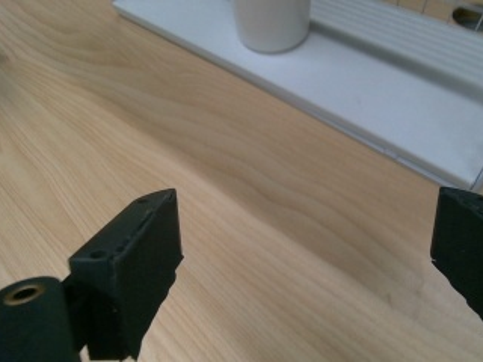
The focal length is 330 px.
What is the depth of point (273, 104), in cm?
27.2
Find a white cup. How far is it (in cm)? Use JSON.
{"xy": [272, 23], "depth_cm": 25.7}
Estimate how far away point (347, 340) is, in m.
0.176
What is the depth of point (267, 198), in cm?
22.5
